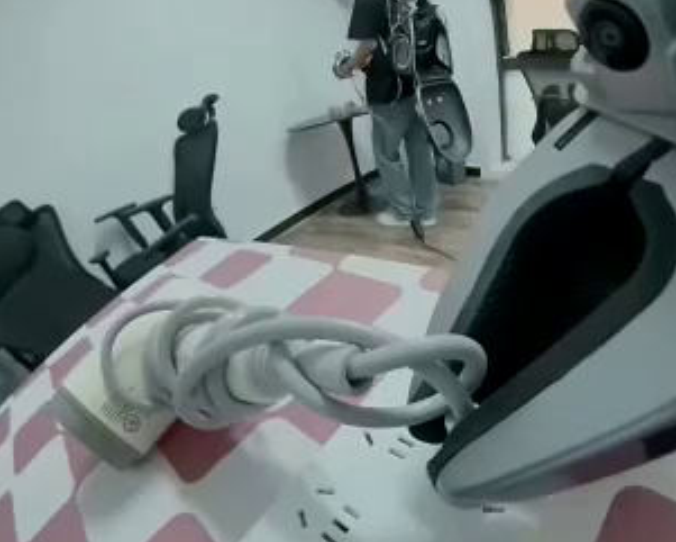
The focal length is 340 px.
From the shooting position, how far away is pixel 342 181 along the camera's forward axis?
3.227 meters

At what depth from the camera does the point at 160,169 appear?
6.675ft

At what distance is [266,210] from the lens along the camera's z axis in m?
2.675

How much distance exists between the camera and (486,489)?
0.076 m

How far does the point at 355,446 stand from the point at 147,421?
0.431ft

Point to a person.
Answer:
[394, 34]

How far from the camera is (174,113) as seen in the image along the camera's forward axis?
2.036m

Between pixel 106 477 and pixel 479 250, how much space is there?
10.45 inches

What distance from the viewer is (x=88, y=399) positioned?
155 mm

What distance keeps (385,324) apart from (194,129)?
78.47 inches

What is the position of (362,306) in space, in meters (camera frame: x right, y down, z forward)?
(0.019, 0.027, 0.262)

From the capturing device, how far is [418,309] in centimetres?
24.1

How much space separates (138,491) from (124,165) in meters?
2.170

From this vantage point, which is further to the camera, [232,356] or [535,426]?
[232,356]

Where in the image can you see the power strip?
[329, 513]

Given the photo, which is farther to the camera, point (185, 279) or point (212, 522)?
point (185, 279)

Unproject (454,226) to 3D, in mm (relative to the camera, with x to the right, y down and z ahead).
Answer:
(772, -326, 2262)

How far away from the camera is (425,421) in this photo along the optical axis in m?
0.105

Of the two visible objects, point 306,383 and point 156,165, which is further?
point 156,165
